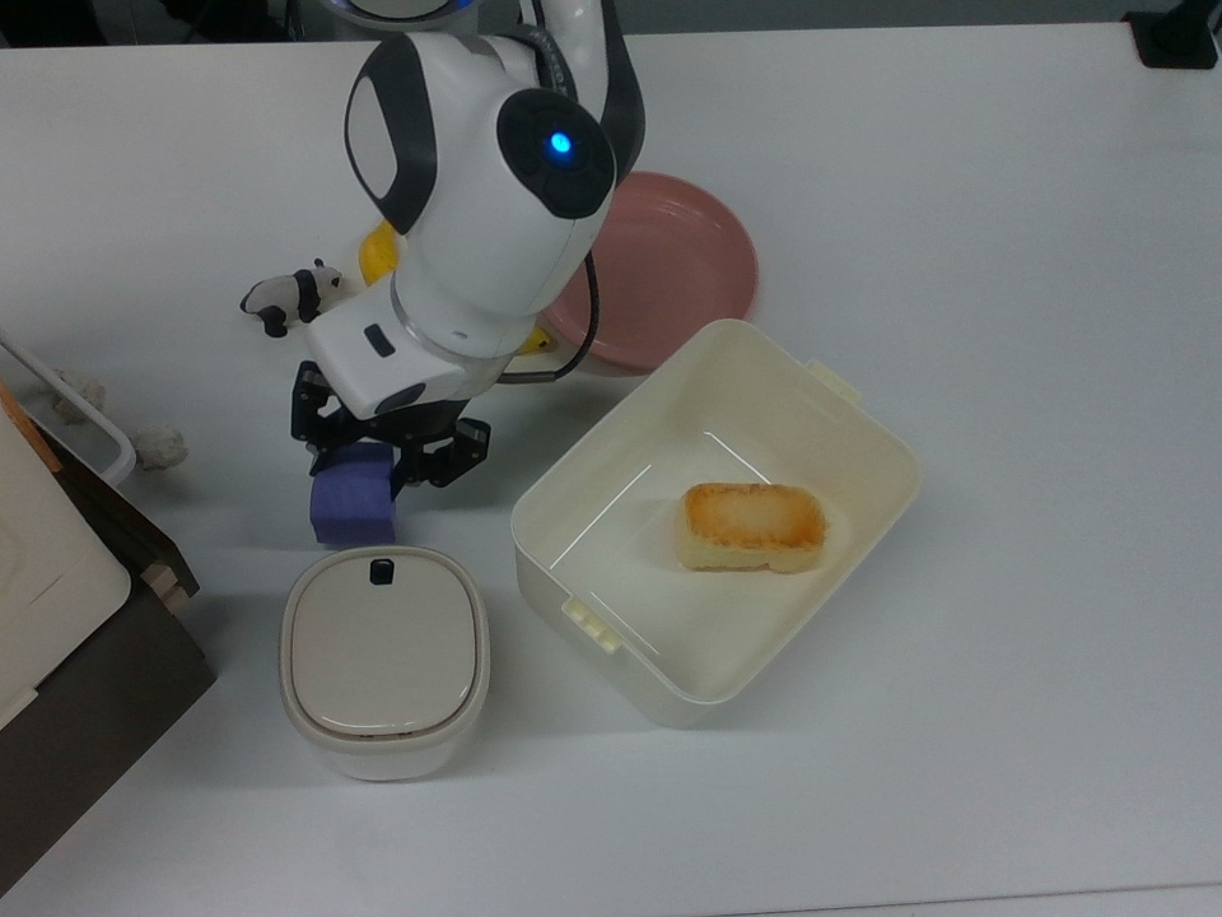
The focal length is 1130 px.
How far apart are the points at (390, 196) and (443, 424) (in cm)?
16.3
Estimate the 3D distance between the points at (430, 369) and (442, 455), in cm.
18.1
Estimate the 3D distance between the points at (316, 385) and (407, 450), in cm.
7.7
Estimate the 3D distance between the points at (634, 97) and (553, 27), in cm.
6.7
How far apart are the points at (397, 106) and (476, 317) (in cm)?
11.9
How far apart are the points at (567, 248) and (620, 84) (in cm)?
14.4
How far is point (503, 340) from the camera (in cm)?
64.2
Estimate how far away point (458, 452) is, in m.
0.781
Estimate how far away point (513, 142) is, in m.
0.552
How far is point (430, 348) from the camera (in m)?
0.644
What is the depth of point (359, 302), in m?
0.653
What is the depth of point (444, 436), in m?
0.767
